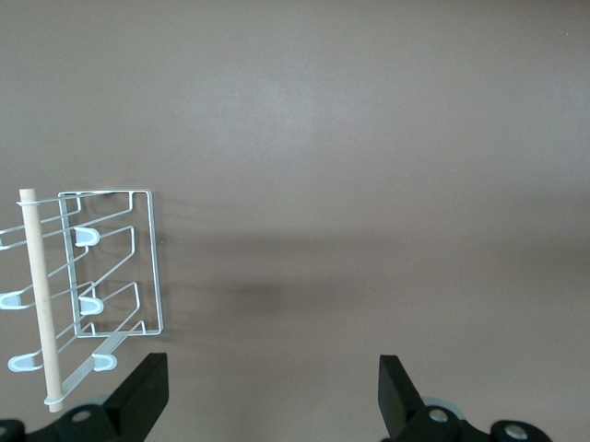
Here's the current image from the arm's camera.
Input: From the camera, how far is pixel (73, 47)?
Output: 460 mm
Input: From the camera, how far is pixel (149, 282)?
Output: 525 mm
Input: From the camera, how far is pixel (338, 331)?
Output: 553 mm
Input: From the camera, how far is pixel (397, 364)?
Output: 137 mm
Input: From the camera, how far is pixel (70, 266)?
Output: 516 mm
Input: From the camera, how far is pixel (69, 402)?
Output: 558 mm
Input: What's the as-the-crow-flies distance from pixel (149, 282) to pixel (338, 331)?
Output: 295 mm
Input: How far apart are pixel (397, 364) and pixel (70, 266) in real space, point to point?
Output: 529 mm
